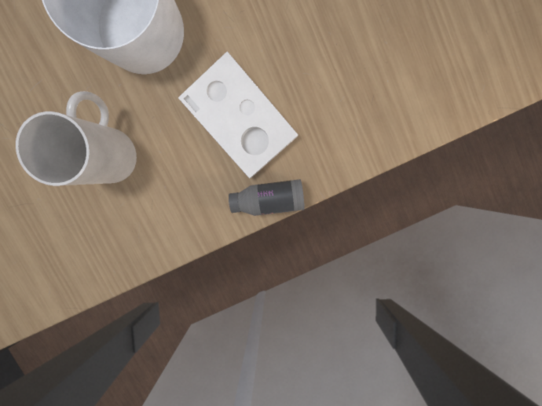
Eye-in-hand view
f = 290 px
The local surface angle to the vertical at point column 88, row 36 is 3 deg.
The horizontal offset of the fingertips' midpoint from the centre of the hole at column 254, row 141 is 12.1 centimetres.
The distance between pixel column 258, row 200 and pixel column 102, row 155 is 20.5 centimetres.
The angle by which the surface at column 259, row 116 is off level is 0 deg.
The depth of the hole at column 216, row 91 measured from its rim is 0.7 centimetres.
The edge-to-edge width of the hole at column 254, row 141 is 4.1 centimetres.
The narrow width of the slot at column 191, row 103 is 0.8 centimetres.
